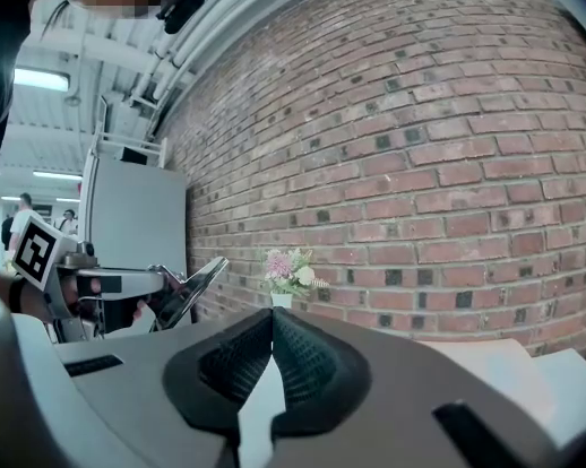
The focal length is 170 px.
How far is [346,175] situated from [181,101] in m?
1.937

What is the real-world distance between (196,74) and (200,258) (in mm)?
1800

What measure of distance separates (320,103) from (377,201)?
395 mm

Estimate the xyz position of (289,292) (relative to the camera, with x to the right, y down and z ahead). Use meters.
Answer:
(-0.009, 0.153, 0.440)

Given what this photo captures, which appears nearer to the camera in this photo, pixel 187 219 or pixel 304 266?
pixel 304 266

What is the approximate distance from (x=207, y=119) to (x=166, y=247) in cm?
87.4

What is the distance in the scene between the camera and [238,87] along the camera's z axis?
2.463 feet

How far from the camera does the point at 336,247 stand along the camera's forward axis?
1.649 feet

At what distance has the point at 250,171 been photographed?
2.263 ft

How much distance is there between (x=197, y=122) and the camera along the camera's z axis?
99.5cm

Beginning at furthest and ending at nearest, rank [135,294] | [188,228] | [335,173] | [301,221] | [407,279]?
[188,228] > [301,221] > [335,173] > [407,279] > [135,294]

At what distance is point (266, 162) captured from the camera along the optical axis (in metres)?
0.640

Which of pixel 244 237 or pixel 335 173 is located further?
pixel 244 237

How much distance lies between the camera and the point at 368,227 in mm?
454

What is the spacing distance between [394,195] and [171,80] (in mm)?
1916

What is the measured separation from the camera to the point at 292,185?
1.897 feet

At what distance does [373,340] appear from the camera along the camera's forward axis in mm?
70

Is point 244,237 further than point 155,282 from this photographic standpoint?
Yes

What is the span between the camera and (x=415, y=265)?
392 millimetres

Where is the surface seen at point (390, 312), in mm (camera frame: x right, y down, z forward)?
(266, 212, 421)

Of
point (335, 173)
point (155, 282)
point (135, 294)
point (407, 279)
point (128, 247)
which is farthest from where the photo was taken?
point (128, 247)

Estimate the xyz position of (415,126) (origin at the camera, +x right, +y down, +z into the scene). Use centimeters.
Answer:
(34.1, -28.2, 36.9)

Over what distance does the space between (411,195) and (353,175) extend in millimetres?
164
